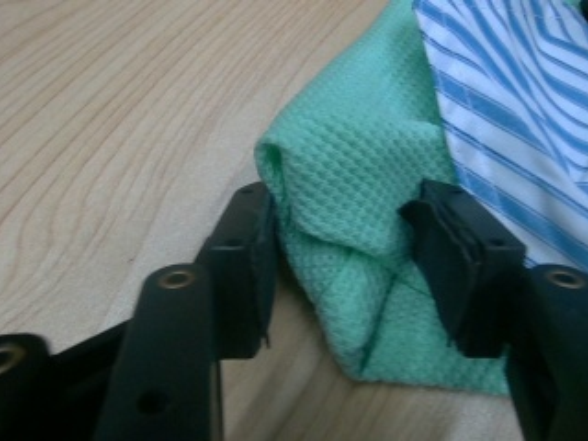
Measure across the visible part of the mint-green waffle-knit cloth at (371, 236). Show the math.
True size ≈ 8.2 cm
Edge pixels: (330, 65), (407, 383)
Size in the image = √((407 − 330)² + (383 − 65)²) = 327 px
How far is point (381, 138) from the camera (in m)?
0.09
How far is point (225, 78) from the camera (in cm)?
13.2
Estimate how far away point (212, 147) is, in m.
0.12
